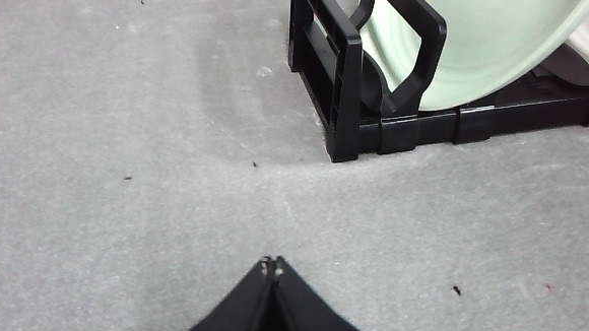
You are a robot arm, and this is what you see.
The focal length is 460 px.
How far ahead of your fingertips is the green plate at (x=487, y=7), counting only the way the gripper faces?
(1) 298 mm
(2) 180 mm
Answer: (2)
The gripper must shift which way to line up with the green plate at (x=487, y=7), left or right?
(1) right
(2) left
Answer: (1)
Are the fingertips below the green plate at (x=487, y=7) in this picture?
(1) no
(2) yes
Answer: (2)
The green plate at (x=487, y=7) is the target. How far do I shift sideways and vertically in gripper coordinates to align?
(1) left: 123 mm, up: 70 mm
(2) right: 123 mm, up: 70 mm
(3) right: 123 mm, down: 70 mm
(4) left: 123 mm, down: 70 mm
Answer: (2)
